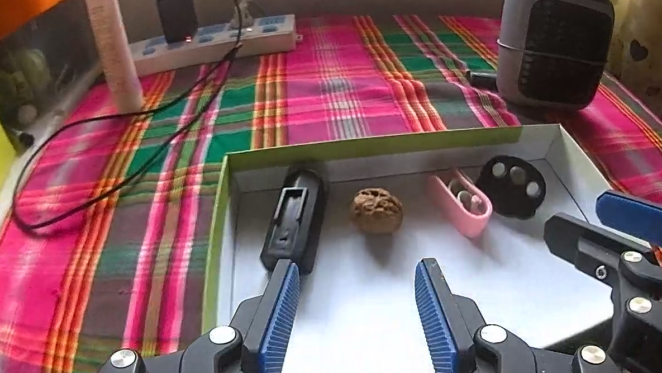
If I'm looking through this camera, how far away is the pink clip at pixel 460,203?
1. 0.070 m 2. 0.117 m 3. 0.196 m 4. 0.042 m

3

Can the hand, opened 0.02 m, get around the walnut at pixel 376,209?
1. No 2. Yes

1

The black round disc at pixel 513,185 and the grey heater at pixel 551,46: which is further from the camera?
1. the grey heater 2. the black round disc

1

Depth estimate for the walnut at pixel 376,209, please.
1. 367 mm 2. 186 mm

2

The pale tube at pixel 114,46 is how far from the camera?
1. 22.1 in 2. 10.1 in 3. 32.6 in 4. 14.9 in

2

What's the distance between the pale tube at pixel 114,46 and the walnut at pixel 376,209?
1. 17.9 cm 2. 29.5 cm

2

